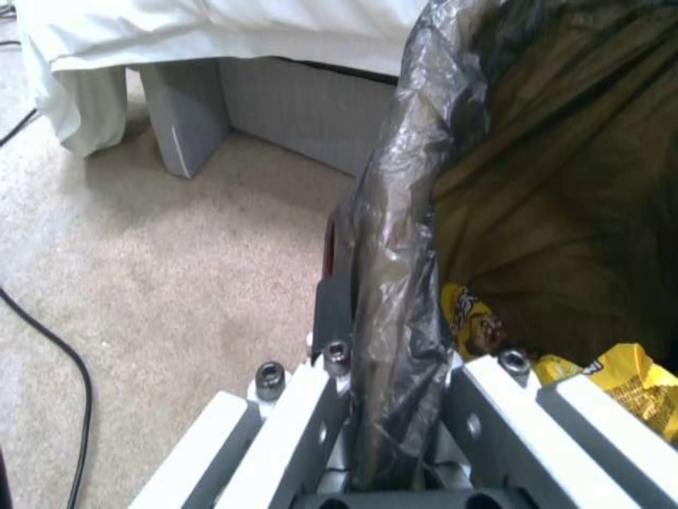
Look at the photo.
The distance between the lens and point (111, 446) is 38.9 centimeters.
The distance between the lens and point (109, 271) is 51.2 centimeters.
The distance between the lens and point (126, 241) is 54.4 centimeters.
The distance between the lens and point (15, 404) is 40.2 centimeters.
